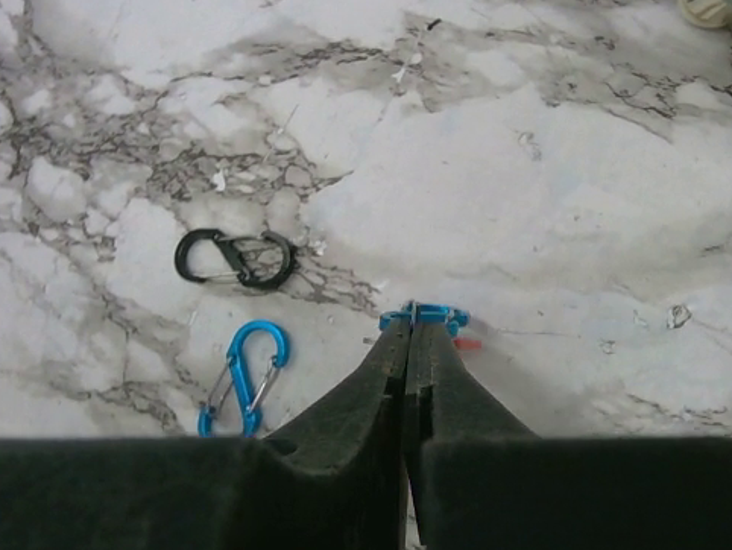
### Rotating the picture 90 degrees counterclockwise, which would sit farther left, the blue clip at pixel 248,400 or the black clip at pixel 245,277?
the black clip

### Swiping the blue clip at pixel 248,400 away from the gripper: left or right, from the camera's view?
left

